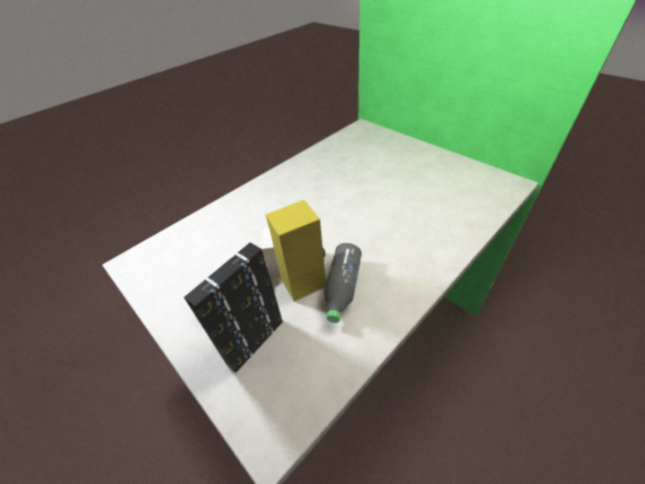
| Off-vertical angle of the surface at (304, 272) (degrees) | 0° |
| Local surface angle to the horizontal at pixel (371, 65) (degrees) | 90° |
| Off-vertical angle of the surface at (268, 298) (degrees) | 0° |
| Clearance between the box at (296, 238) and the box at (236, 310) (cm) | 5 cm |
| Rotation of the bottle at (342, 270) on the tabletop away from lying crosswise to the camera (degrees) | 77° |
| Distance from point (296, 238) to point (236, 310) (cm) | 18 cm |
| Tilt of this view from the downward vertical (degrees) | 44° |
